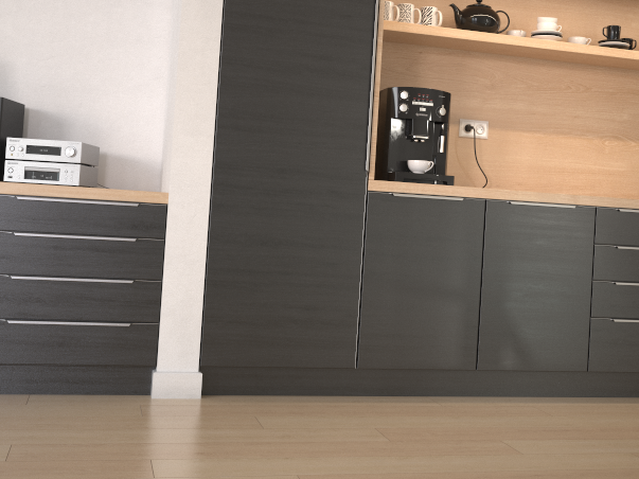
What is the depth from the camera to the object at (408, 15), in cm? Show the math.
Edge pixels: (382, 9), (442, 17)
Actual size parallel to the image plane ≈ 26.9 cm
Apparent size = √((442 − 382)² + (17 − 9)²) = 61 px
Focal length ≈ 940 px
Distance from the camera = focal length × actual size ÷ apparent size = 940 × 26.9 ÷ 61 = 414.5 cm
